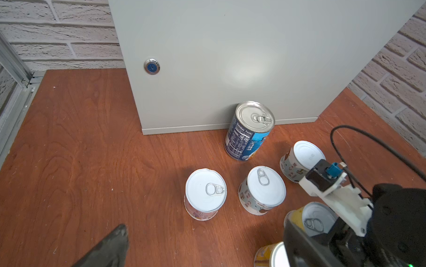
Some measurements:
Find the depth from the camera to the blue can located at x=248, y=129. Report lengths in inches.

It's about 12 in away.

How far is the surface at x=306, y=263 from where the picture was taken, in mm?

That's 73 mm.

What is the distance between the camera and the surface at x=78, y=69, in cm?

Around 49 cm.

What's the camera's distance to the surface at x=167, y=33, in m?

The camera is 0.24 m from the surface at x=167, y=33.

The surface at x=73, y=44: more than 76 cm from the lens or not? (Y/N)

N

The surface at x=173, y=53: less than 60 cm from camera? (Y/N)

Y

